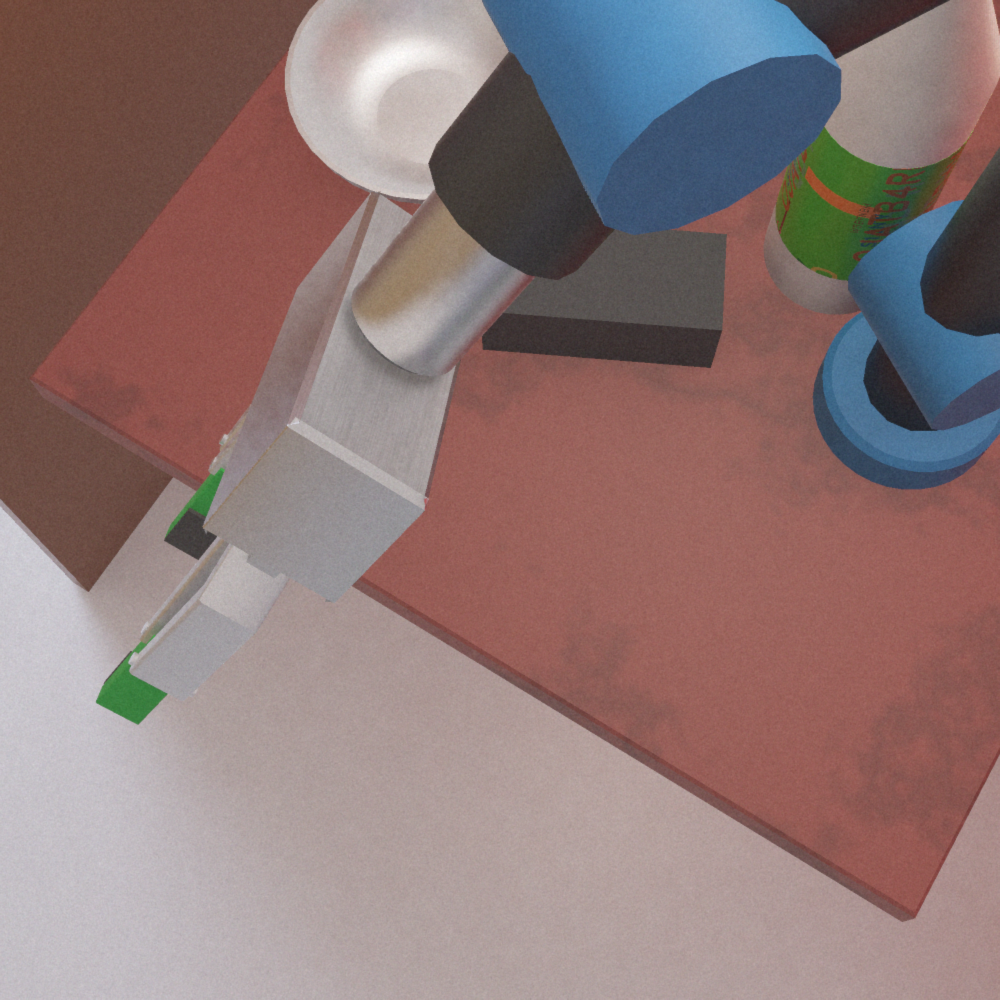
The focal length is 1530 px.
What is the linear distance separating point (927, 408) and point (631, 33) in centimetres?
36.2

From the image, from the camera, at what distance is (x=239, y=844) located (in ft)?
4.933

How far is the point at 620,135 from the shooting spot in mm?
390

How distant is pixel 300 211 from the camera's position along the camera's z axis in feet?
2.826

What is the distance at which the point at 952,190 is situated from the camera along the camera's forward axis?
86.4cm

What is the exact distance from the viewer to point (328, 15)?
861 mm

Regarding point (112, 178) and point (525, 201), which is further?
point (112, 178)

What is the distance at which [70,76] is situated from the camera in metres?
1.078

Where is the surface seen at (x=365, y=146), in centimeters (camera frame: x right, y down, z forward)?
(-7.6, -20.1, 86.9)

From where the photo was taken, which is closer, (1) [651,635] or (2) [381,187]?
(1) [651,635]

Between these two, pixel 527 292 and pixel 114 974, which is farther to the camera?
pixel 114 974

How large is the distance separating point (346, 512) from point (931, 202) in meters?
0.410

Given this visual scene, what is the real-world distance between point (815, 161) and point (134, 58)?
61.2 cm

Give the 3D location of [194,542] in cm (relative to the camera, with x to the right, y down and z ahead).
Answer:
(-12.6, 1.7, 62.9)

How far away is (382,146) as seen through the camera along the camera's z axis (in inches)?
34.25

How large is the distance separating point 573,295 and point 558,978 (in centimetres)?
87.5

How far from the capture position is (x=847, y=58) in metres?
0.665

